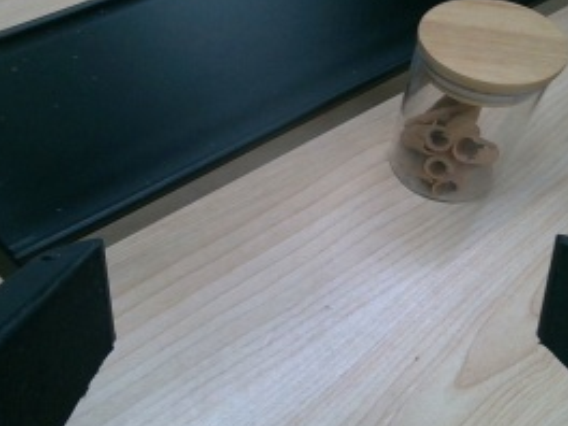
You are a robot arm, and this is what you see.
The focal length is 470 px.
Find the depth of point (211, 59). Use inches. 12in from the camera.
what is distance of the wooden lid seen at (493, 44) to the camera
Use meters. Roughly 0.20m from the viewpoint.
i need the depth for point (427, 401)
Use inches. Looks like 8in.
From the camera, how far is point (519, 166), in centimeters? It's roughly 28cm from the lens.
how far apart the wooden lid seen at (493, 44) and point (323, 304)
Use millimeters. That's roughly 136mm.
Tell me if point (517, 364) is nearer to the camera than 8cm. No.
